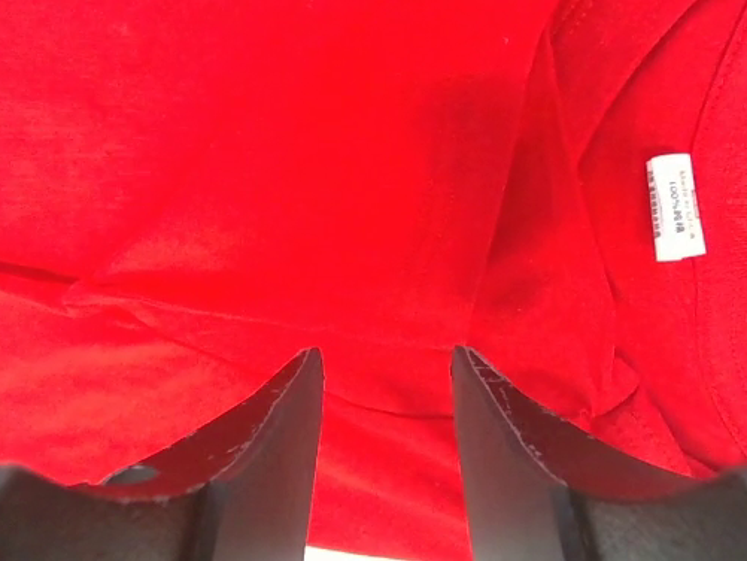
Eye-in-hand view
Between the small white tag seen at [679, 233] and the red cloth seen at [212, 152], the distance is 0.138 m.
The longest side of the small white tag seen at [679, 233] is approximately 0.026 m.
Measured from the camera, the small white tag seen at [679, 233] is 0.144 m away.
